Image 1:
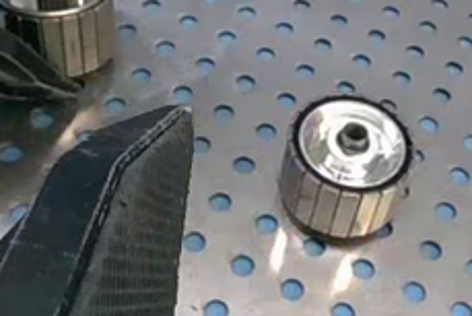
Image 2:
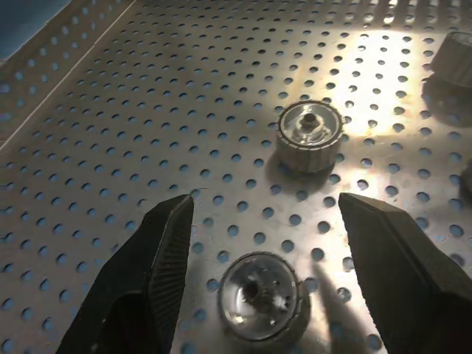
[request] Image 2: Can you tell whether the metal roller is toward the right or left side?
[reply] Right.
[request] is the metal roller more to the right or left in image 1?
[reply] Right.
